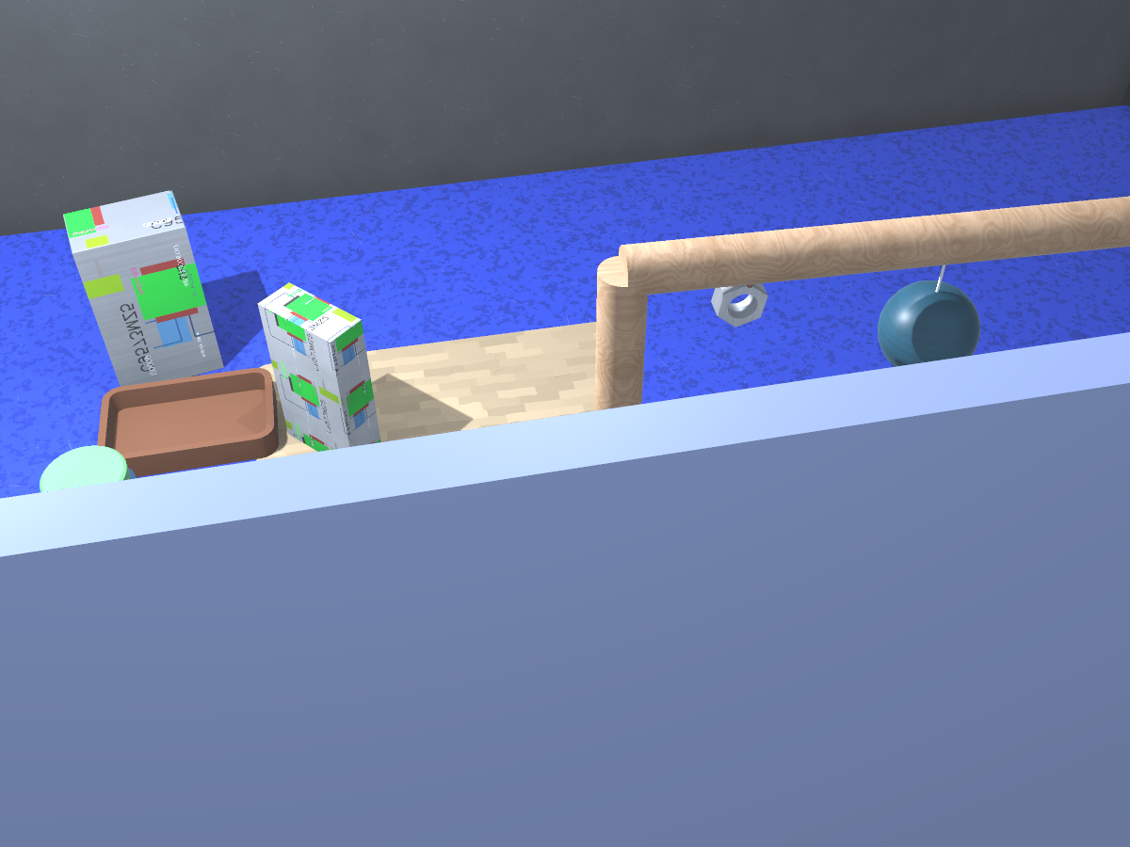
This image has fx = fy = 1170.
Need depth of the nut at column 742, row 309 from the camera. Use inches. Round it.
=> 26
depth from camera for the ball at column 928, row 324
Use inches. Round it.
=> 26
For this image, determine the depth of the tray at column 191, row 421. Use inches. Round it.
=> 44
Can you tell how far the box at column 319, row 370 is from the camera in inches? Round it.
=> 40
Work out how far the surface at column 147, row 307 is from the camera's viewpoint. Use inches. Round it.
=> 43
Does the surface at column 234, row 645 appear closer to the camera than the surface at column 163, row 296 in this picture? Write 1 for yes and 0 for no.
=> 1
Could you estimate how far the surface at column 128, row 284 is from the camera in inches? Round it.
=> 42
